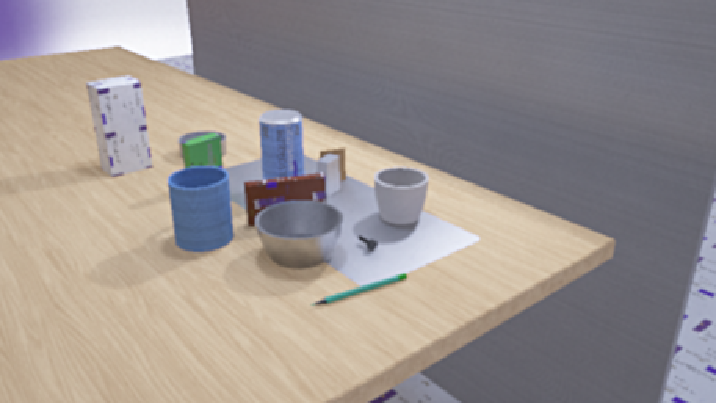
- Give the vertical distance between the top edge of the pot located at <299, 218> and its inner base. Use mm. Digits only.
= 42
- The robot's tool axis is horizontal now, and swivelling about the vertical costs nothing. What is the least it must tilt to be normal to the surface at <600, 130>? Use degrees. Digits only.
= 0
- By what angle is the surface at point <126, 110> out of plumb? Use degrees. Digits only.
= 0
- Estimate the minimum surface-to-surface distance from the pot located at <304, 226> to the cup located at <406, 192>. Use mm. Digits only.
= 81
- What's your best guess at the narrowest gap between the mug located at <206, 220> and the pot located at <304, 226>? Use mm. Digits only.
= 45
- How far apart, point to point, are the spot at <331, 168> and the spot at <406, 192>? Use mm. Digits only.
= 154
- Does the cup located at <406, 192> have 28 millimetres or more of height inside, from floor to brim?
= yep
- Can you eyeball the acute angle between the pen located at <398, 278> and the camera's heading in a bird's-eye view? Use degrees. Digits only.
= 60
